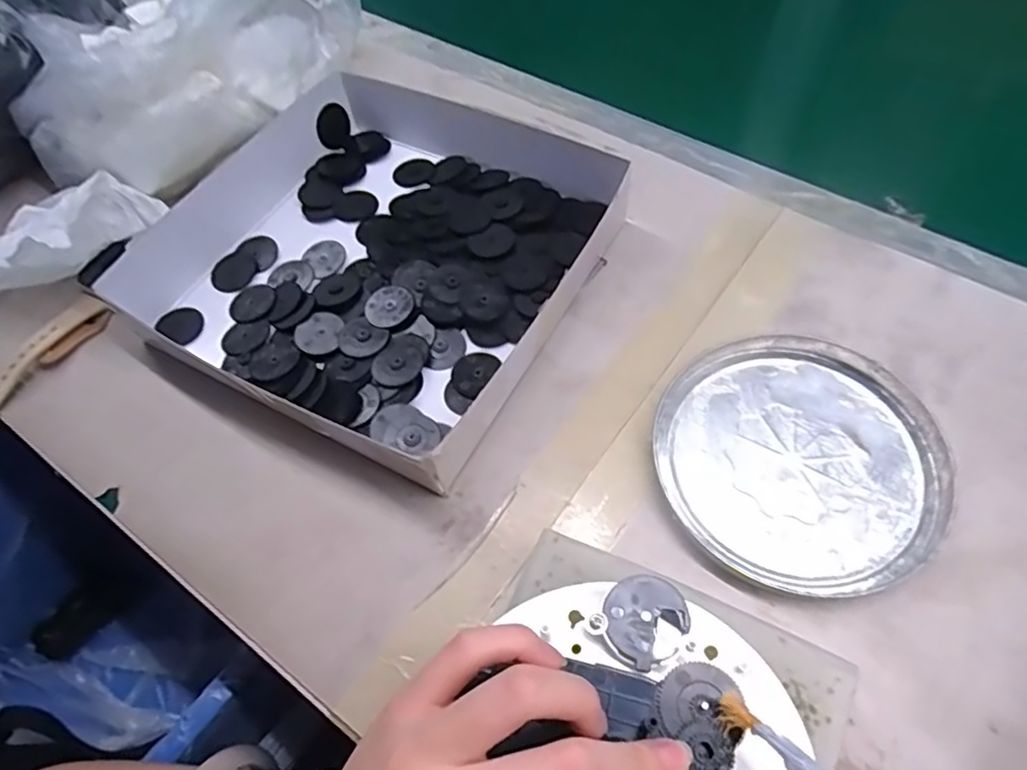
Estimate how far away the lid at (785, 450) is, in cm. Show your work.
Edge pixels: (655, 467), (953, 467)
Actual size ≈ 13.8 cm
Apparent size = 953 - 655 = 298 px
Focal length ≈ 600 px
Distance from the camera = focal length · actual size / apparent size = 600 · 13.8 / 298 = 27.8 cm
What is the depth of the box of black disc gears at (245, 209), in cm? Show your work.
Edge pixels: (94, 291), (629, 164)
Actual size ≈ 30.7 cm
Apparent size = √((629 - 94)² + (291 - 164)²) = 550 px
Distance from the camera = focal length · actual size / apparent size = 600 · 30.7 / 550 = 33.5 cm
